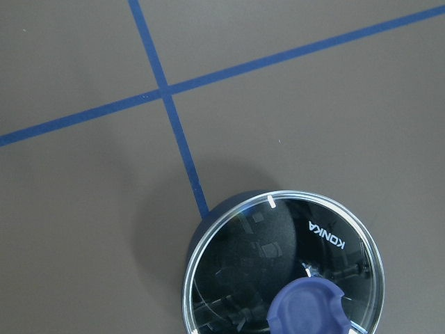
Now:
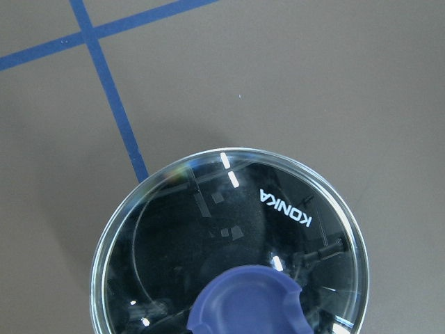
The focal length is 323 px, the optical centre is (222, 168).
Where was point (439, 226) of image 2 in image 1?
[434, 248]
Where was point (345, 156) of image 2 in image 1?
[360, 190]
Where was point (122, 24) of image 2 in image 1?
[190, 84]
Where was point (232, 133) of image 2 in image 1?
[272, 170]
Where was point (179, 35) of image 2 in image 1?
[234, 92]
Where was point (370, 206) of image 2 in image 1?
[379, 230]
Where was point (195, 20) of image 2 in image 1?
[246, 81]
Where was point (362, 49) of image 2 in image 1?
[376, 106]
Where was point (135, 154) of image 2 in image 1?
[196, 185]
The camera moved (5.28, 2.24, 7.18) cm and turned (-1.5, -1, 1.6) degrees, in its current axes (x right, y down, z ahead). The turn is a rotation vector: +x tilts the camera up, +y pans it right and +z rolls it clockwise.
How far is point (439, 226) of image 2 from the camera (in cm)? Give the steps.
Match in image 1: (434, 248)
Lens distortion: small
Corrected for the turn = (434, 248) rotated by (1.5, 1, -1.6) degrees = (443, 234)
Disparity in y = 234 - 226 = 8 px, too small to triangulate
Depth by eye ~ 31.1 cm
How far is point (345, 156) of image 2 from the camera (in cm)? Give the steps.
Match in image 1: (360, 190)
Lens distortion: small
Corrected for the turn = (360, 190) rotated by (1.5, 1, -1.6) degrees = (367, 178)
Disparity in x = 367 - 345 = 22 px
Pixels from centre = 367 - 222 = 145 px
Depth = (focal length * move right - pixels from centre * move ahead) / disparity = (323 * 5.28 - 145 * 7.18) / 22 = (1705.44 - 1041.1) / 22 = 664.34 / 22 = 30.2 cm
